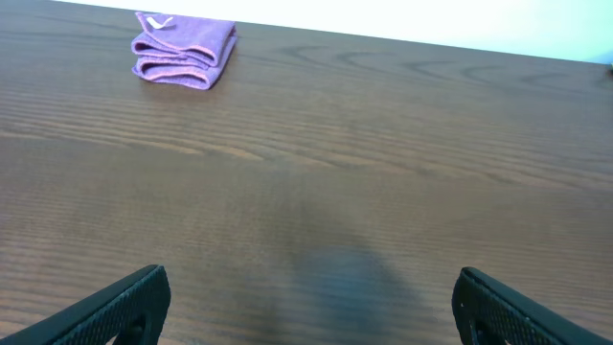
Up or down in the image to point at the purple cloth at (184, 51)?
up
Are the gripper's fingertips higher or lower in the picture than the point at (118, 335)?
higher
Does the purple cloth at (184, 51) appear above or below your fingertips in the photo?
above
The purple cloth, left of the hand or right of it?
left
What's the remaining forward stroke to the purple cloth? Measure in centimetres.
33.4 cm
